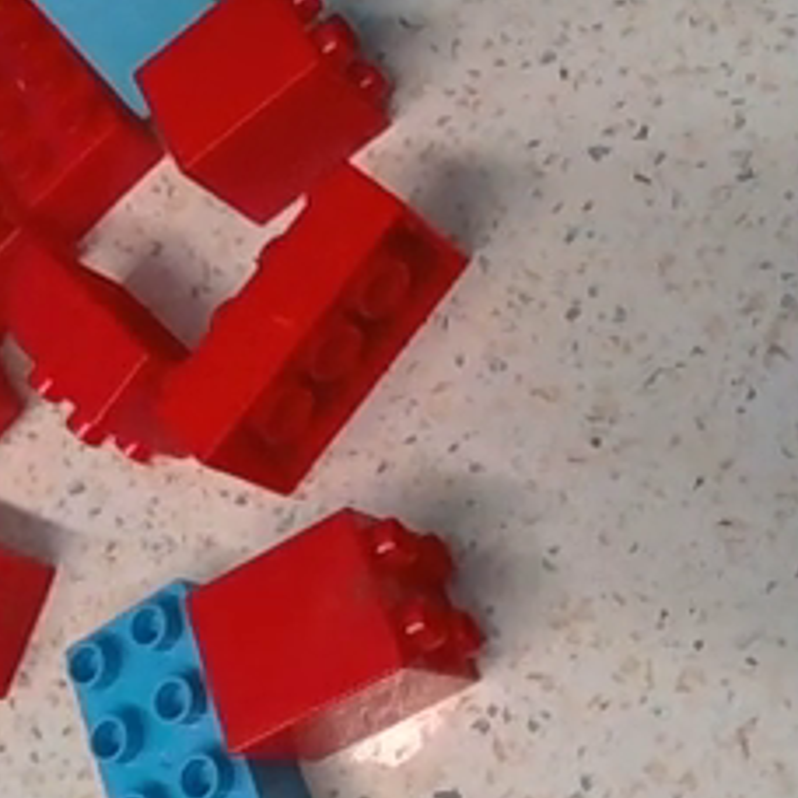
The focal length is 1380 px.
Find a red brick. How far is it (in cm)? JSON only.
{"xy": [330, 631], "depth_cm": 24.1}
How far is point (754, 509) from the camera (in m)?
0.247
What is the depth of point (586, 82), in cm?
28.7
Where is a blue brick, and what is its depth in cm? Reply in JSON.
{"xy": [190, 768], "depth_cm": 25.5}
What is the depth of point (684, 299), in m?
0.264
